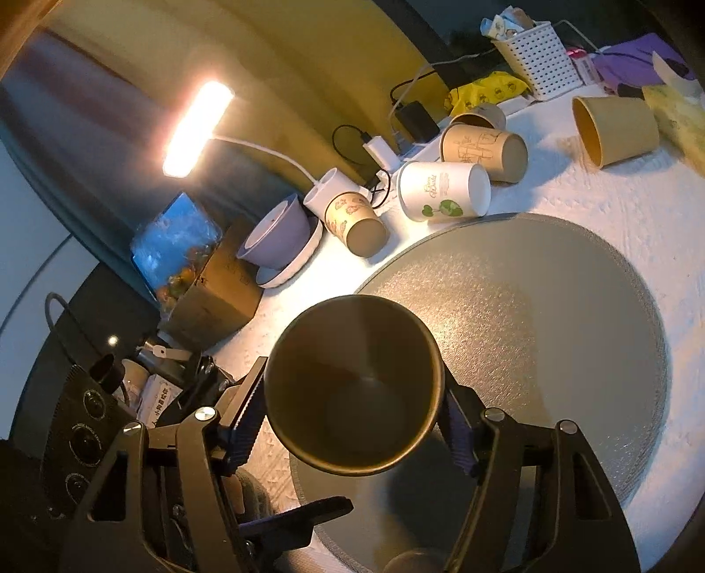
### Locate a round grey mat with one point.
<551, 309>

### How far back from the lens is point <504, 253>? I need it in centimeters.
19.0cm.

### Could you check which is nearer to the camera, point <508, 275> or point <409, 82>?
Point <508, 275>.

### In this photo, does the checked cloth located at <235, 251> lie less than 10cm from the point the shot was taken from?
This photo doesn't show any checked cloth.

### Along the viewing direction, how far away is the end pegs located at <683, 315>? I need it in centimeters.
I'd need a view that shows the end pegs, and this one doesn't.

